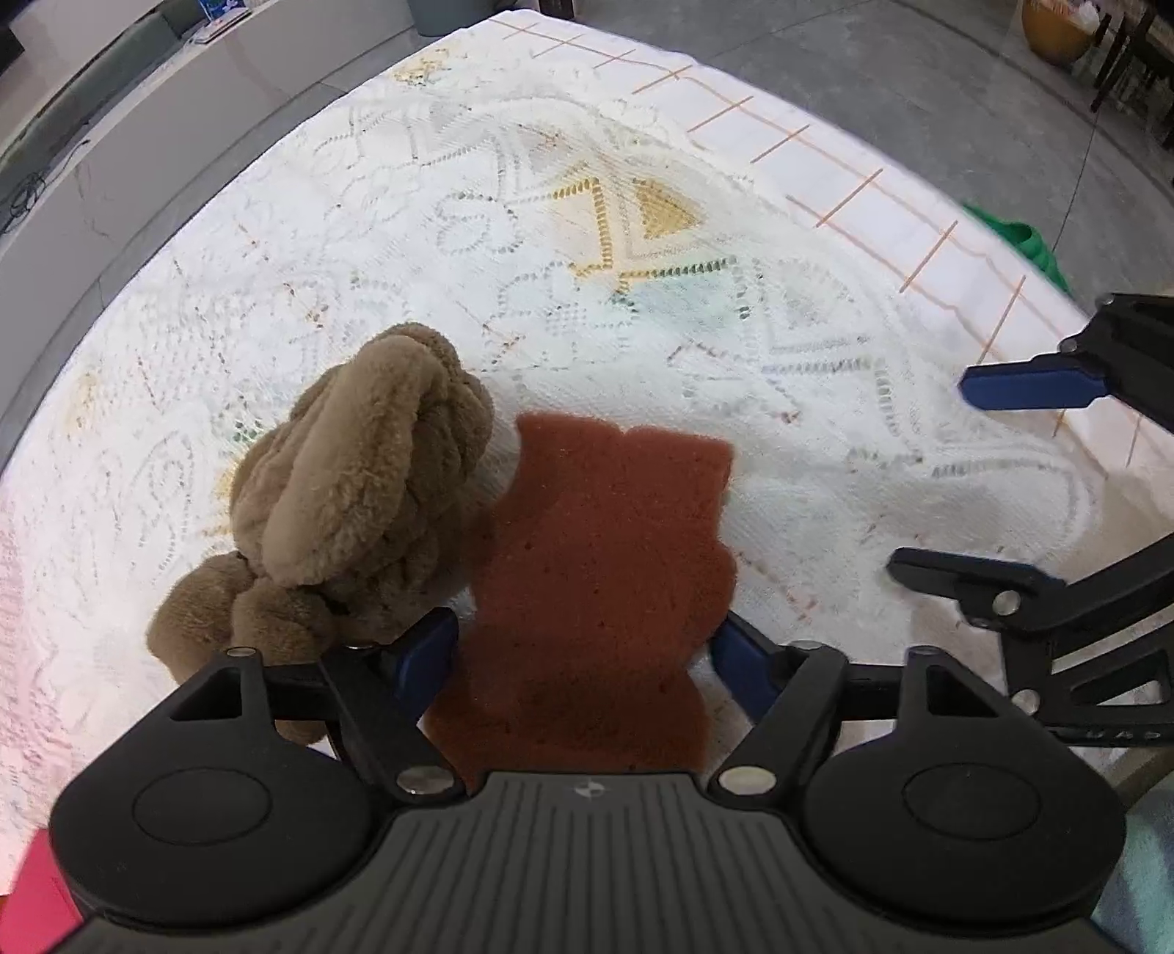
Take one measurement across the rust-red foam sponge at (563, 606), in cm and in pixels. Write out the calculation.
Physical span ≈ 5.7 cm
Opposite edges: (472, 591), (713, 632)
Span in pixels = √((713 − 472)² + (632 − 591)²) = 244 px
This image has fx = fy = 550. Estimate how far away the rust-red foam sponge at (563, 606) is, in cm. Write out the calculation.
Distance from the camera = focal length × physical span ÷ span in pixels = 550 × 5.7 ÷ 244 = 12.8 cm
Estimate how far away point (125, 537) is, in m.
0.190
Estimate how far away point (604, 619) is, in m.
0.123
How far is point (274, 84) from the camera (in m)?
0.945
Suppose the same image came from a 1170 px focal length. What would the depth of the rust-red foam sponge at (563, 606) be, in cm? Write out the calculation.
Distance from the camera = focal length × physical span ÷ span in pixels = 1170 × 5.7 ÷ 244 = 27.3 cm
